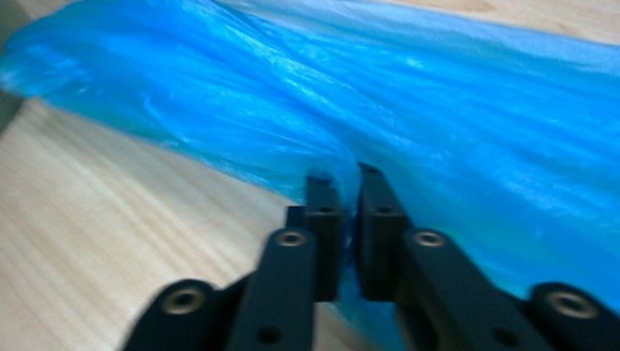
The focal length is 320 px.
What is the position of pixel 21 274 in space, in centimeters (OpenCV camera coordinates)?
(-10.6, 3.6, 11.7)

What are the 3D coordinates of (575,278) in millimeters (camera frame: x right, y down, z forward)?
(73, 28, 86)

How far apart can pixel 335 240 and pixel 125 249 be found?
0.278ft

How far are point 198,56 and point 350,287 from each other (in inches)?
4.39

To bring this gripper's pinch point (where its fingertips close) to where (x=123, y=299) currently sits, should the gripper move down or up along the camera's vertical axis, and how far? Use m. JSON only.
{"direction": "down", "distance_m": 0.034}

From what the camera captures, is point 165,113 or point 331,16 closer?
point 165,113

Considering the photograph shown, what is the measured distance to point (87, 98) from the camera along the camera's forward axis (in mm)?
133

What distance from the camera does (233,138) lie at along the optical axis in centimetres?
11.6

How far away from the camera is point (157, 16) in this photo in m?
0.142

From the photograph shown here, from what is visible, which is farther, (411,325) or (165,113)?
(165,113)

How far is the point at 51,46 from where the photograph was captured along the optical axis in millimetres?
140

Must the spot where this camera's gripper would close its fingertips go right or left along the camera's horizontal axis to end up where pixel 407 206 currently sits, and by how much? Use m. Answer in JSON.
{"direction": "right", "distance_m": 0.022}

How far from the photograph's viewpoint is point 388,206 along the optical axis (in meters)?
0.080

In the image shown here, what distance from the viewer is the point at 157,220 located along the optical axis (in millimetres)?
121

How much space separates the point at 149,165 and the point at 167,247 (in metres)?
0.036

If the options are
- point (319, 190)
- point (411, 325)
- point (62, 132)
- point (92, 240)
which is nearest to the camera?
point (411, 325)

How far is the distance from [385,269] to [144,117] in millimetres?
108

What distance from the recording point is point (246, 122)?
11.8 cm

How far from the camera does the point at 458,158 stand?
10.4 centimetres

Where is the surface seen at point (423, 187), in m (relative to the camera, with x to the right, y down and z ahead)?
(0.036, 0.004, 0.100)

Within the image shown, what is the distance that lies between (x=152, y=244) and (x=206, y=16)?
9.7 centimetres

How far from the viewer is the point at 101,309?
0.108m

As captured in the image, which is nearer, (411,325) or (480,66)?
(411,325)

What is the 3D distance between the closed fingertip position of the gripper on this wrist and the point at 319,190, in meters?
0.023

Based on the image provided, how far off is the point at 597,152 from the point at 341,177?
0.081 metres

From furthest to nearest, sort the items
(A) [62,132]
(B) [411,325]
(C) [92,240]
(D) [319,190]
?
(A) [62,132] > (C) [92,240] > (D) [319,190] > (B) [411,325]

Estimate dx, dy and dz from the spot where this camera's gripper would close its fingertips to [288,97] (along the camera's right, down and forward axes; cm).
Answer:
(-1.7, -3.9, 1.2)
